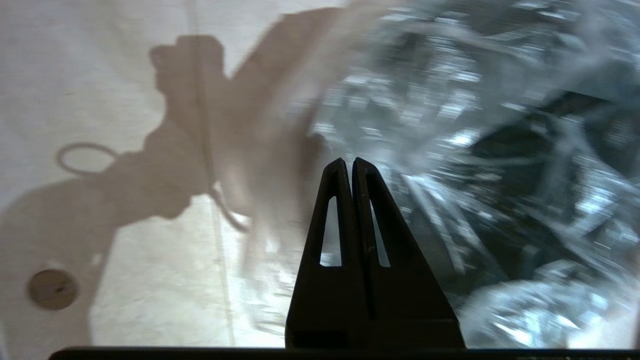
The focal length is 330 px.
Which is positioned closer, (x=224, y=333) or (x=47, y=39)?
(x=47, y=39)

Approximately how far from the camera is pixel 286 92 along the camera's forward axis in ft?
1.472

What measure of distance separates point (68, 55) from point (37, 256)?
0.267m

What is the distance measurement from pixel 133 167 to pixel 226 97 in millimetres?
156

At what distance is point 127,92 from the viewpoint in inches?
16.51

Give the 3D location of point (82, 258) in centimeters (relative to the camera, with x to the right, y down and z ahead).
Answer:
(-32.2, 10.2, 44.6)

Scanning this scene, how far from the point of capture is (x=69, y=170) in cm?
42.3

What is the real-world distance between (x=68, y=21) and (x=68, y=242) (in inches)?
11.12

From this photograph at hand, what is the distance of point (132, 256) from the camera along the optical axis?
458 mm

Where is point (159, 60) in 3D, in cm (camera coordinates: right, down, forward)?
(-20.4, -16.0, 42.0)

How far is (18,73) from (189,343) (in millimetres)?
426

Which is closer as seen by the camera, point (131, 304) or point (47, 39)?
point (47, 39)

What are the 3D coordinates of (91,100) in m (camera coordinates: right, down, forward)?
(-0.287, -0.107, 0.413)

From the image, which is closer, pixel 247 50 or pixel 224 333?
pixel 247 50

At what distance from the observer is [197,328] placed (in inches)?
19.58

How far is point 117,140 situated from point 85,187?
0.076 metres

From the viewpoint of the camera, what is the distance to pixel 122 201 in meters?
0.442

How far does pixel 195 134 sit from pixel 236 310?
0.897 feet

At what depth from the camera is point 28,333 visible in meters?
0.452

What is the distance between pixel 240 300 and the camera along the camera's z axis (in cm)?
50.2

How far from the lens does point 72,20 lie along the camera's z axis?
394 mm
